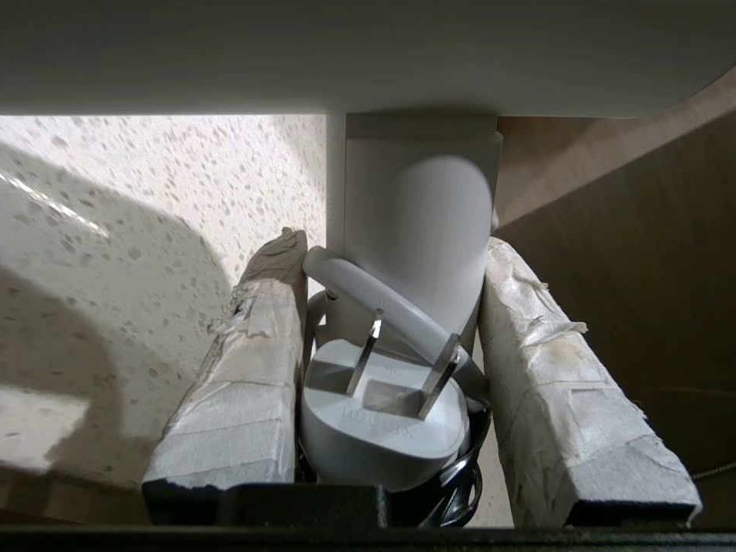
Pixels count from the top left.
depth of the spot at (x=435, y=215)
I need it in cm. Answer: 9.7 cm
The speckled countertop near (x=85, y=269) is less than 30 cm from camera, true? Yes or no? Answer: yes
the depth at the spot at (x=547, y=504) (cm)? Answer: 7.6 cm
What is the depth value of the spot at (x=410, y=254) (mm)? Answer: 100 mm
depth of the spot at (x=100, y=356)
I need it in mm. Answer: 136 mm
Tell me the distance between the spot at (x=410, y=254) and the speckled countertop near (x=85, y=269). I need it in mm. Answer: 103 mm
